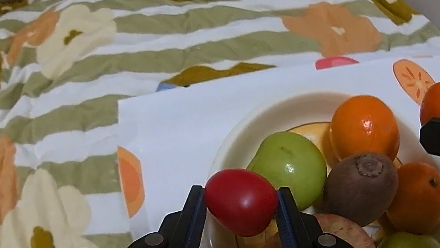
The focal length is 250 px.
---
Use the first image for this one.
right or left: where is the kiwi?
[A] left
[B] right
B
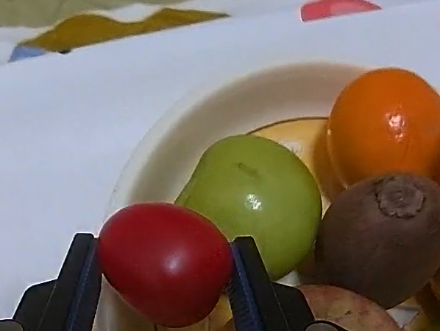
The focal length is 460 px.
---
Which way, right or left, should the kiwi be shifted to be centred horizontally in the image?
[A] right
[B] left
B
